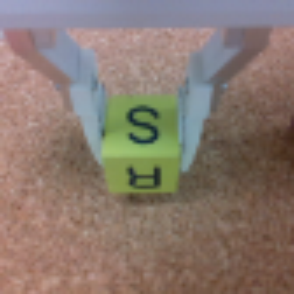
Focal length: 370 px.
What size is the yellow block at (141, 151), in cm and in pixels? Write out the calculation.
Real size ≈ 4.8 cm
Endpoints: (141, 96), (141, 190)
Apparent size = 190 − 96 = 94 px
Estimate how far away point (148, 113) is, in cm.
17.9
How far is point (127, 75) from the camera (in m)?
0.250
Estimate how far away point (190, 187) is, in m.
0.198
